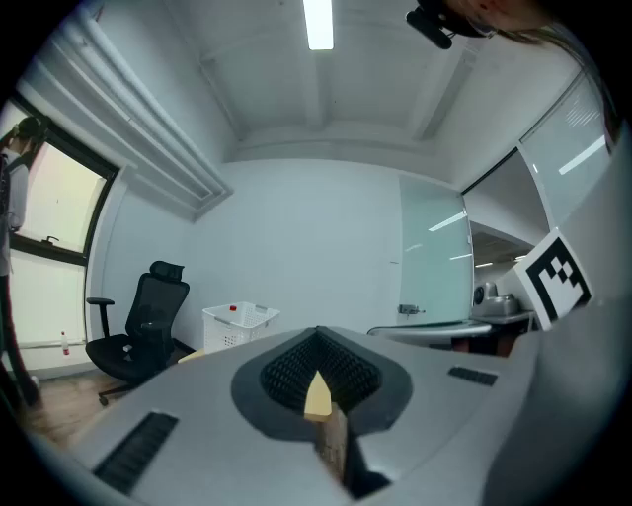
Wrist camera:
Can you estimate how far point (x=322, y=254) is from point (x=199, y=254) in metres? No need to be exact. Answer in a sentence.
=> It's about 1.4m.
Can you estimate how far point (x=334, y=188) is from point (x=211, y=159) in metres? No need to be exact. Answer in a sentence.
=> It's about 1.7m.
Can you estimate how far point (x=257, y=181) is from point (x=420, y=149) in metres? No need to be exact. Answer in a sentence.
=> It's about 2.5m.
Which is closer: point (x=420, y=149), point (x=211, y=159)? Tell me briefly.
=> Point (x=211, y=159).
